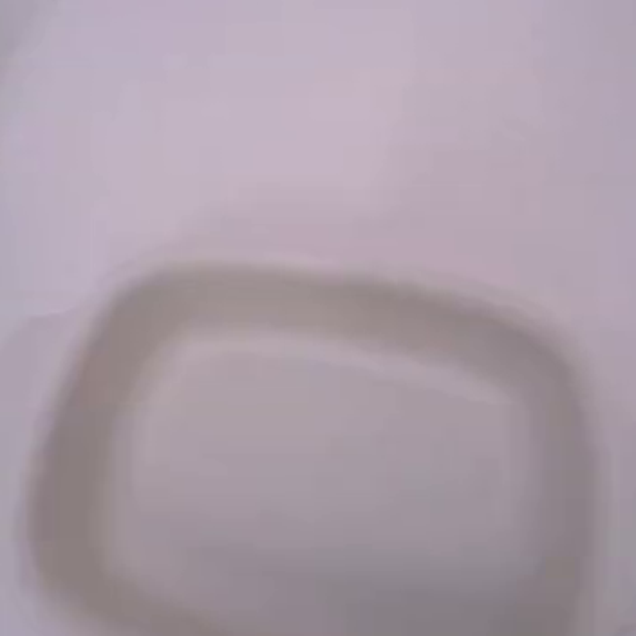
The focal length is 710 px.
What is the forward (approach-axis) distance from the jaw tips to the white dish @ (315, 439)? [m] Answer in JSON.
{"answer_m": 0.142}
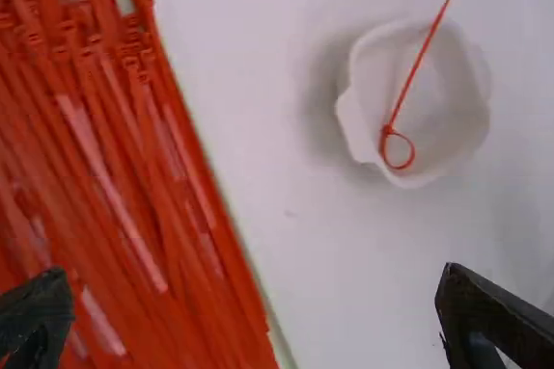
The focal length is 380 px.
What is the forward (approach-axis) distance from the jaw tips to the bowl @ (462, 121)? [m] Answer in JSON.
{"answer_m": 0.310}
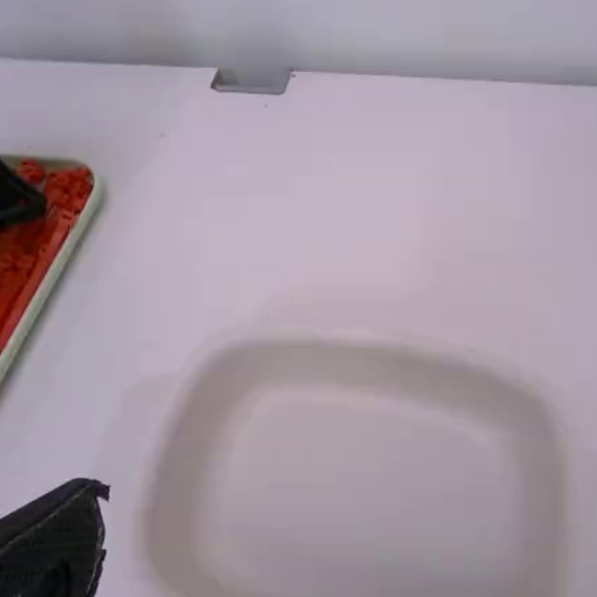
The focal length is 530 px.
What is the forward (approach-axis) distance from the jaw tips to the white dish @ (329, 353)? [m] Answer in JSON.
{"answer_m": 0.170}
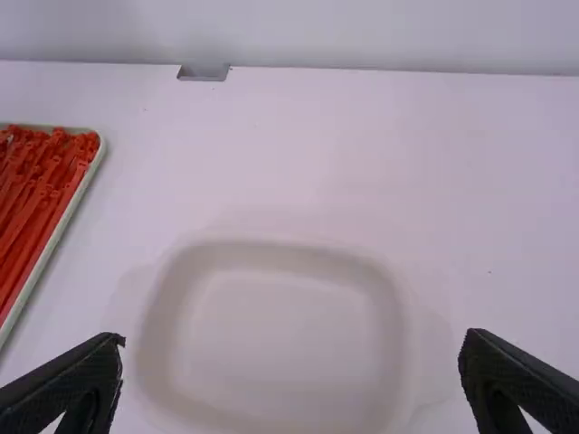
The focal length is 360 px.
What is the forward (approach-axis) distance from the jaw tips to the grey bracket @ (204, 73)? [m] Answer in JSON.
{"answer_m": 0.428}
